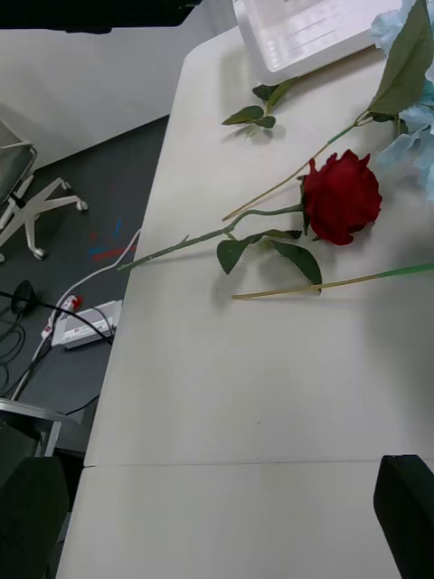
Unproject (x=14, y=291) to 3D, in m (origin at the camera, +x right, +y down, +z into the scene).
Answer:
(-1.134, 0.006, 2.019)

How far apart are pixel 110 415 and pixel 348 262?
10.23 inches

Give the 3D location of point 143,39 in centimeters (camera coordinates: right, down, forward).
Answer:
(-40.0, -145.8, 203.9)

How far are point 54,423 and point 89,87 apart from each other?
7.817 ft

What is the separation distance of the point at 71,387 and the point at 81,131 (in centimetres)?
197.3

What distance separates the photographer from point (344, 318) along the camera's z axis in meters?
0.290

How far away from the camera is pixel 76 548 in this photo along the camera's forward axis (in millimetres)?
274

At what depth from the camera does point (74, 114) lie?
8.059 ft

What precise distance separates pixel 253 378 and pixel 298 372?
37 millimetres

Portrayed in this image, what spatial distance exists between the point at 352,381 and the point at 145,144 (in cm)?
243.1

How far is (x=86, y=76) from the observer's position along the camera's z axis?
2235 millimetres

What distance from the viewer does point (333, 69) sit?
20.19 inches

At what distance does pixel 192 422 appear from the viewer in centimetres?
29.4

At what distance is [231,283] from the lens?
0.361 m

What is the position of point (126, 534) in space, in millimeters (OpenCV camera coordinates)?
(-65, 183, 264)

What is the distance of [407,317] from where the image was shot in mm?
269

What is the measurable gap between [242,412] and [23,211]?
2376 millimetres

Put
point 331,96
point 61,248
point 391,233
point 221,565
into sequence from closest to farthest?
1. point 221,565
2. point 391,233
3. point 331,96
4. point 61,248

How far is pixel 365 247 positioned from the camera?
320 mm

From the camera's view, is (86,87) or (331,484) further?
(86,87)

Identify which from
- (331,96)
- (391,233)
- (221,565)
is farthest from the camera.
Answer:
(331,96)

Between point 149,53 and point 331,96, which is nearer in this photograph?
point 331,96

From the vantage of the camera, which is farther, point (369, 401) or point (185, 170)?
point (185, 170)
